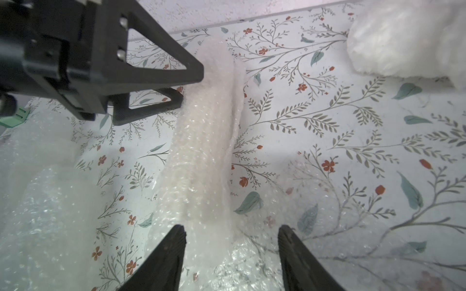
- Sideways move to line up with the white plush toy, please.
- For the white plush toy: 6.6 inches to the right.
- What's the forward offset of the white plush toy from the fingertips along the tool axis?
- Roughly 4.7 inches ahead of the tips.
